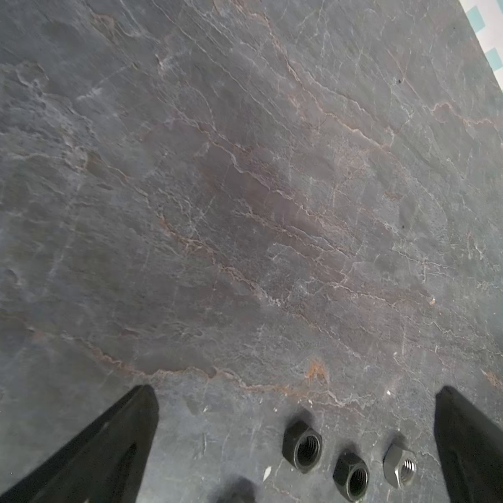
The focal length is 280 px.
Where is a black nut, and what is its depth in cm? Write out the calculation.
Position in the image: (302, 449)
Opposite edges: (285, 432), (319, 460)
Apparent size = √((319 - 285)² + (460 - 432)²) = 44 px
Actual size ≈ 2.5 cm
Depth = focal length × actual size / apparent size = 280 × 2.5 / 44 = 15.9 cm
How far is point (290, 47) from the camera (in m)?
0.20
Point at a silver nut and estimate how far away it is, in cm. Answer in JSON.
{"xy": [400, 465], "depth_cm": 20.3}
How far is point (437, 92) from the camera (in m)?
0.30
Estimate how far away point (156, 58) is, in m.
0.15
